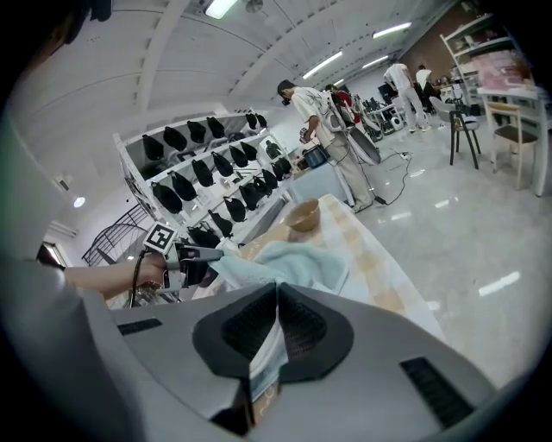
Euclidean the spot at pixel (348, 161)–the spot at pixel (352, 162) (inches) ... 2
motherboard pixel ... no motherboard in this image
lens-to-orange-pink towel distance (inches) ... no orange-pink towel visible
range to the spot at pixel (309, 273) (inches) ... 9
